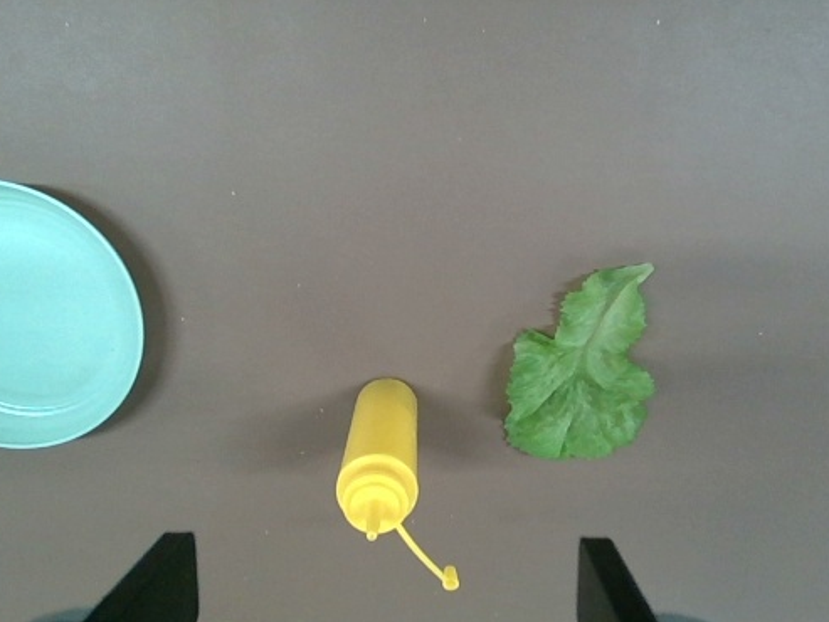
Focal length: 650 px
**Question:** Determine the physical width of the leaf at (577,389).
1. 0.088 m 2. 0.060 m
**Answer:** 1.

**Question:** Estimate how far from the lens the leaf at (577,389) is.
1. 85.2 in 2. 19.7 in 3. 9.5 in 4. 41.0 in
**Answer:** 2.

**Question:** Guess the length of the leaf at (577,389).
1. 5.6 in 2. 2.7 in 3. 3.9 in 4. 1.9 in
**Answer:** 1.

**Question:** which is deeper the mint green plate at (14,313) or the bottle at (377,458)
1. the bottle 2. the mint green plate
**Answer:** 2.

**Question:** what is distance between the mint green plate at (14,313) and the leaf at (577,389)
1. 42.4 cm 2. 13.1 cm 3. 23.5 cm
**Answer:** 1.

